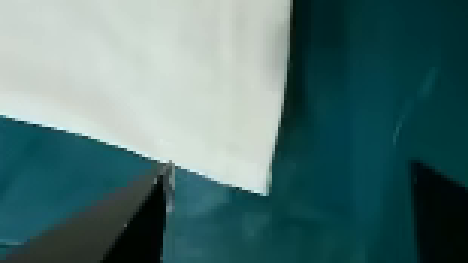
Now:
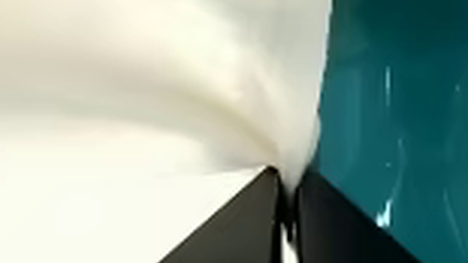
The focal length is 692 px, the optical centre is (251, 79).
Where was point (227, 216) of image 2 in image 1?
on the gripper
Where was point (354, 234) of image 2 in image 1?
on the gripper
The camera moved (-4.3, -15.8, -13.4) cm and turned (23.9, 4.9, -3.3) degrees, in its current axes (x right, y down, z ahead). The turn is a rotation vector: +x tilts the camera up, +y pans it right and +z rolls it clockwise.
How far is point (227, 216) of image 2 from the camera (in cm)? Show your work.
In image 1: it moves with the camera, so can't triangulate
Depth by eye ~ 13.5 cm
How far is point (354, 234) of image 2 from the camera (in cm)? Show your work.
In image 1: it moves with the camera, so can't triangulate
Depth by eye ~ 12.8 cm
